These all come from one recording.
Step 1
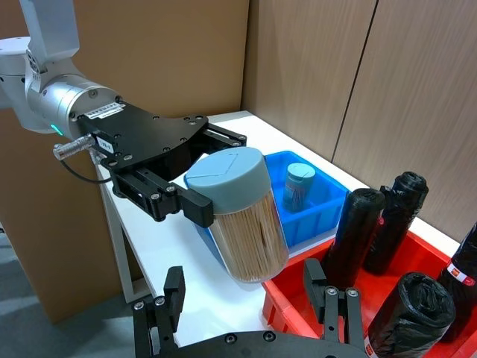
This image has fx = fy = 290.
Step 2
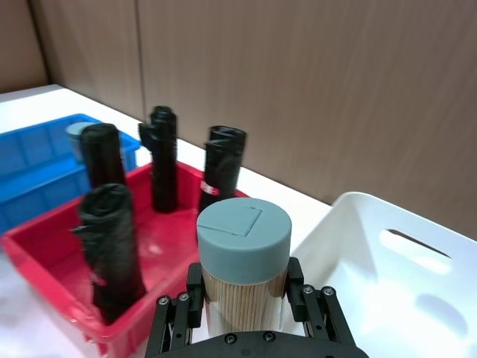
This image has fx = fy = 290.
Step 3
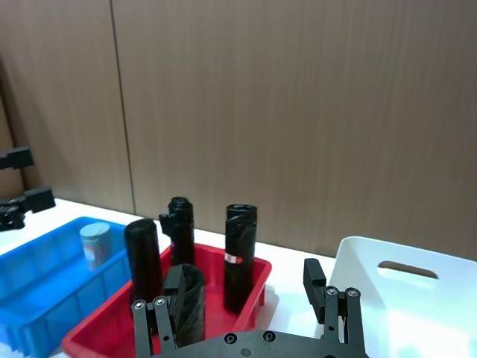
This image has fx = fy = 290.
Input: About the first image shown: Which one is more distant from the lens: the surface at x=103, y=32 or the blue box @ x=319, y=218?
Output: the surface at x=103, y=32
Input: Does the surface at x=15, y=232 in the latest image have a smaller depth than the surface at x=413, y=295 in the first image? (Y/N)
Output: N
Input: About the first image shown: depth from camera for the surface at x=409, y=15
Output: about 49.7 cm
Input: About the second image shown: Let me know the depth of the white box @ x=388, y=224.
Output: about 35.5 cm
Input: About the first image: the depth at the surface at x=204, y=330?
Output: about 34.9 cm
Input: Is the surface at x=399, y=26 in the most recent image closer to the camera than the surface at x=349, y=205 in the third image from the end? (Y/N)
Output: N
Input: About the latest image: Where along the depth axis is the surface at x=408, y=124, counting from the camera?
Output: about 47.5 cm
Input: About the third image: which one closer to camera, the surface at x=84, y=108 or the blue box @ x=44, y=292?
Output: the blue box @ x=44, y=292
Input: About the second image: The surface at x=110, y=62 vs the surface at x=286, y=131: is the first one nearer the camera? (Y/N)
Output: N
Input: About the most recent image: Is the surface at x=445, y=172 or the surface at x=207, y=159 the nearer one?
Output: the surface at x=445, y=172
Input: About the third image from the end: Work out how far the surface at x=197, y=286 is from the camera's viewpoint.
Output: about 39.8 cm
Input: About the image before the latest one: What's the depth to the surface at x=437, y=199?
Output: about 42.2 cm
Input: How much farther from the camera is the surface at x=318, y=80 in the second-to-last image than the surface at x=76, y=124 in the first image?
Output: 20.4 cm
